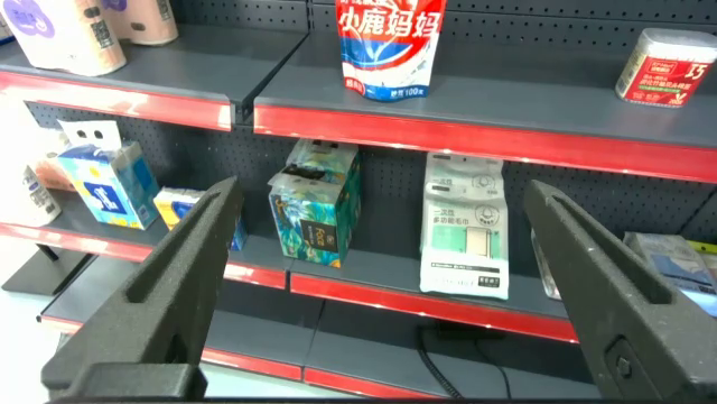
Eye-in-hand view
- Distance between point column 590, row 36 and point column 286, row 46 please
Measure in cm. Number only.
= 54.5
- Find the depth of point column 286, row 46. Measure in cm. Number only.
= 67.6
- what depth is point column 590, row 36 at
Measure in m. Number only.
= 0.645
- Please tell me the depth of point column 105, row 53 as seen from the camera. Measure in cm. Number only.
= 57.4
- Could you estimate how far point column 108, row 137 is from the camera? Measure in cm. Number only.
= 85.5
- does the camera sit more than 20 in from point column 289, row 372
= Yep.
